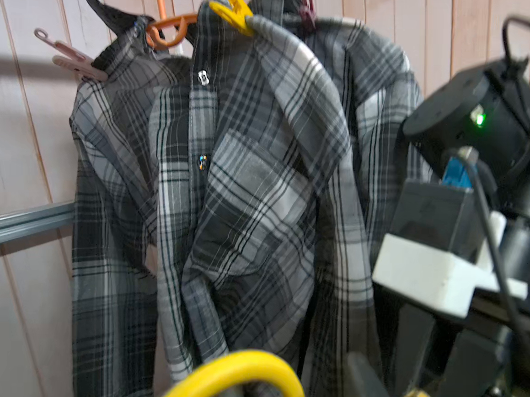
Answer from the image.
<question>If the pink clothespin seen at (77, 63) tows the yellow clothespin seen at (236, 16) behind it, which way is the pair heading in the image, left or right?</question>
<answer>left</answer>
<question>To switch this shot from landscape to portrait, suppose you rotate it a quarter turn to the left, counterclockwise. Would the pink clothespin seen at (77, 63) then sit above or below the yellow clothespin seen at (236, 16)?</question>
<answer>below</answer>
